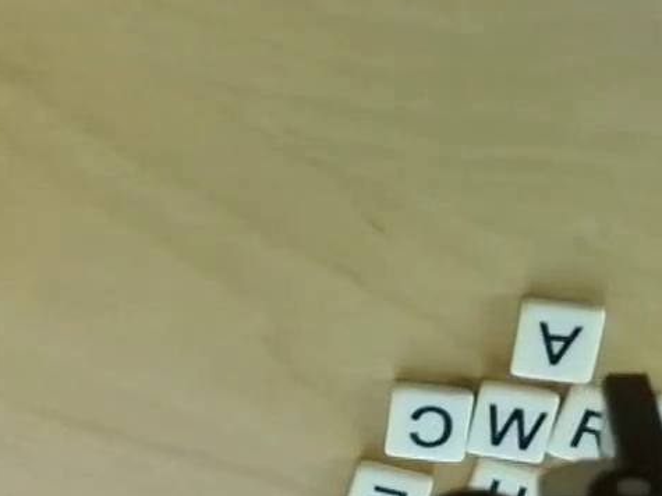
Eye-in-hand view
Q: Distance of pixel 191,25 from the lens?
A: About 20.7 cm.
Q: Is the counter located at 102,159 less than 9.4 cm away from where the picture was taken? Yes or no?
A: no
Q: Depth estimate for pixel 307,197, please.
A: The depth is 21.8 cm.
Q: How far does the counter located at 102,159 sit from pixel 75,119?
A: Just about 0.9 cm.
